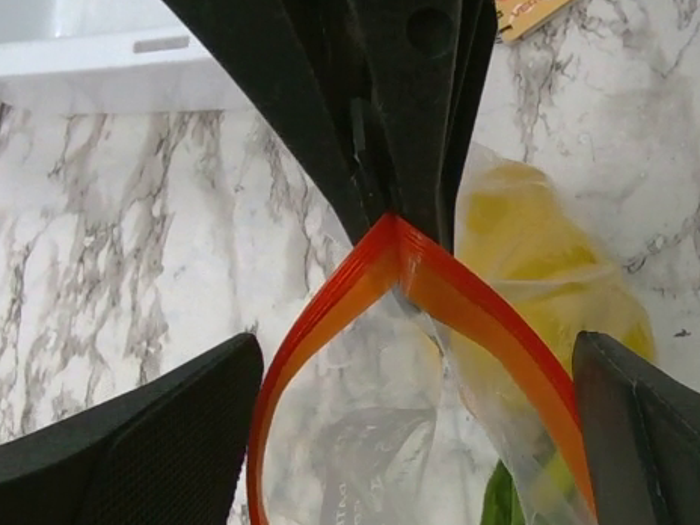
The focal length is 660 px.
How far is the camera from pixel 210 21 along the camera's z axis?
106 millimetres

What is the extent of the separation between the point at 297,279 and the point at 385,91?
1.178 feet

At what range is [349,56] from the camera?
0.12 m

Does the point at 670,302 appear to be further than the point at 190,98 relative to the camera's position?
No

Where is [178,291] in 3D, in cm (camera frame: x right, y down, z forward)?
(-12.6, 2.2, 51.8)

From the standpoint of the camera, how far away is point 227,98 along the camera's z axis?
484mm

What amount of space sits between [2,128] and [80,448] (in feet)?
2.14

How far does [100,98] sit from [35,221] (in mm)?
145

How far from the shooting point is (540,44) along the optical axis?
411mm

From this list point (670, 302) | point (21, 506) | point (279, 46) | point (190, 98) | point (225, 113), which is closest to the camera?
point (21, 506)

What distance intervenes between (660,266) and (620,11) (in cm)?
16.4

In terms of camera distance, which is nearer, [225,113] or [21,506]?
[21,506]

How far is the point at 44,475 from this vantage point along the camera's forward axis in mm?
77

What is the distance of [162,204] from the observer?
1.780ft

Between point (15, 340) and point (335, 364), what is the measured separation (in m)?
0.31

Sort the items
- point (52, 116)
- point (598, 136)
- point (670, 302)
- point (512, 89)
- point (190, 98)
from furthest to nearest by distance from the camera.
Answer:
point (52, 116) → point (190, 98) → point (512, 89) → point (598, 136) → point (670, 302)

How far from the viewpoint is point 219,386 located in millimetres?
126

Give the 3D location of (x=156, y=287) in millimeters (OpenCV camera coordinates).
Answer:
(-146, 19, 530)

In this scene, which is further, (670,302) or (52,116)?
(52,116)

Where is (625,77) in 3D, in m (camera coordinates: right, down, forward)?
(0.168, -0.113, 0.380)

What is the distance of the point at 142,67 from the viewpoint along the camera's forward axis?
1.213 feet

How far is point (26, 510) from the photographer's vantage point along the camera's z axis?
0.07 m
